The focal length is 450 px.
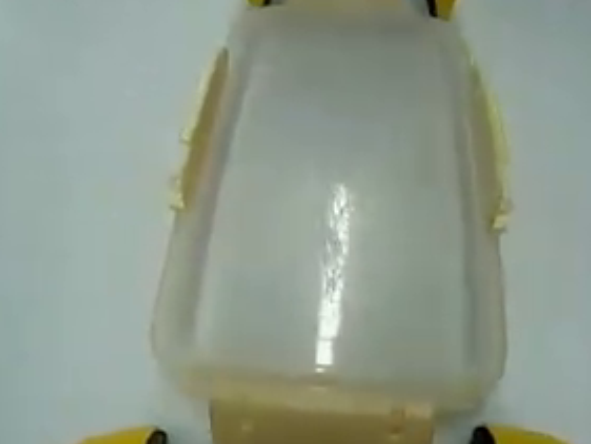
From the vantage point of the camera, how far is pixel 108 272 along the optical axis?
0.153 m

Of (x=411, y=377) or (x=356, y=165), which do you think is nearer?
(x=411, y=377)

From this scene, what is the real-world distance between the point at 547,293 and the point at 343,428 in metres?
0.084

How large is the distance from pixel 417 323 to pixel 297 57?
0.131m

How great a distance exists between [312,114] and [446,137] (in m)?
0.056

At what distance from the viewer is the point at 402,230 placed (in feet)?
0.497

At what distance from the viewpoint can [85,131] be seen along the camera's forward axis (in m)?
0.187

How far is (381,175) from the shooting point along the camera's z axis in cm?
16.3

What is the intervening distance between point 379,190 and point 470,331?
0.196 feet

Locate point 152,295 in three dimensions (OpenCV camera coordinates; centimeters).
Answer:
(-5.0, 2.5, 14.8)

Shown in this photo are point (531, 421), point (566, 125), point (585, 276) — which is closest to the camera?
point (531, 421)

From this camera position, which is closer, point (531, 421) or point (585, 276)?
point (531, 421)

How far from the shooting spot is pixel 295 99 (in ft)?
0.609

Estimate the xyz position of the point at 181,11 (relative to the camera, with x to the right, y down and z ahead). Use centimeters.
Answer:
(-6.6, -11.7, 22.4)

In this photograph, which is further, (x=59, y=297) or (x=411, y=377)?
(x=59, y=297)

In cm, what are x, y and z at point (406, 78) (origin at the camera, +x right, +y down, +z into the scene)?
(4.8, -6.4, 18.6)

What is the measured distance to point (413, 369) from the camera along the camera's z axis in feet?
0.421

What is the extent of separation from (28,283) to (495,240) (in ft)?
0.585

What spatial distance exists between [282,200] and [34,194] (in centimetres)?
11.2

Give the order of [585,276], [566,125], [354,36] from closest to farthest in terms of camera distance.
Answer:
[585,276] < [566,125] < [354,36]

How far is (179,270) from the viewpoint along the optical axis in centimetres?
15.0

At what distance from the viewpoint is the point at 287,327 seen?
0.138m

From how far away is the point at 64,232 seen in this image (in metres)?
0.162
